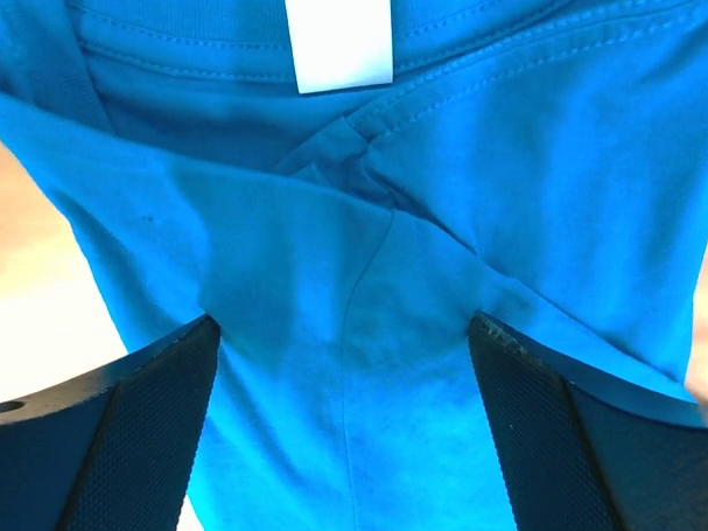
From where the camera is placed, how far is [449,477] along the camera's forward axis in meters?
0.166

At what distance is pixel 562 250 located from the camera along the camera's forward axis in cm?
13.5

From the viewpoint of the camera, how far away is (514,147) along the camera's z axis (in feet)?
0.412

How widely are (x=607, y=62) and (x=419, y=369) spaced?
0.103m

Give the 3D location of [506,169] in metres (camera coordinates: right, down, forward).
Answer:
(0.043, -0.027, 0.127)

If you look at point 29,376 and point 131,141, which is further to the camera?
point 29,376

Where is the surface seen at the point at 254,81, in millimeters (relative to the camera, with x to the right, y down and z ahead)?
(-27, -50, 121)

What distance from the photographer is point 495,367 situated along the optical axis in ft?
0.406

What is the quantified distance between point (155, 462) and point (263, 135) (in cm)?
8.6

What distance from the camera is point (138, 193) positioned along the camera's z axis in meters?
0.125

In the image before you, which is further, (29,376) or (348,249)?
(29,376)

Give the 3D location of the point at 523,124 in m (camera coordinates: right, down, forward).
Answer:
(0.046, -0.039, 0.124)

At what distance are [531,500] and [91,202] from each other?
13.7 centimetres

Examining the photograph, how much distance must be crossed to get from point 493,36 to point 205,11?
75mm

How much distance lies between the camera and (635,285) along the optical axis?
139 millimetres

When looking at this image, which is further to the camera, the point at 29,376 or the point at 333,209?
the point at 29,376

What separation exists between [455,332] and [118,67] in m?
0.124

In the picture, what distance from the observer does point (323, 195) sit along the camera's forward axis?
4.94 inches

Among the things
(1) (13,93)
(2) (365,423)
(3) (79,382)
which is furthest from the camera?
(2) (365,423)

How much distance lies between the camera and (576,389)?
0.269 ft

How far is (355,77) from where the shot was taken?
0.117 m

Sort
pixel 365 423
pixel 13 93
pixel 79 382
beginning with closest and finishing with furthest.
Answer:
1. pixel 79 382
2. pixel 13 93
3. pixel 365 423

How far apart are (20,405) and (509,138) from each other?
0.411 feet
